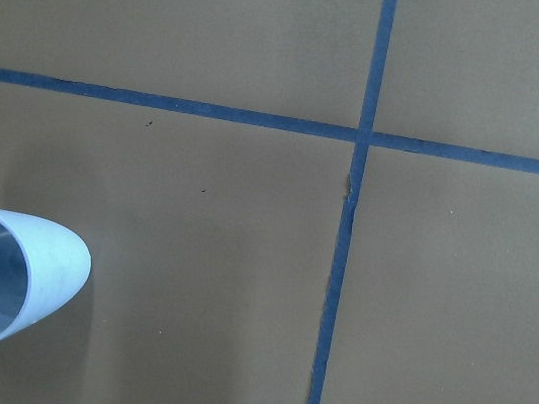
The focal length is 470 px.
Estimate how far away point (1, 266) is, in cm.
32.8
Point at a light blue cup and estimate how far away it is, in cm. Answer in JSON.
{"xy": [14, 267], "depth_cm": 33.3}
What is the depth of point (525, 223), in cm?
34.0
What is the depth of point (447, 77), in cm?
34.0
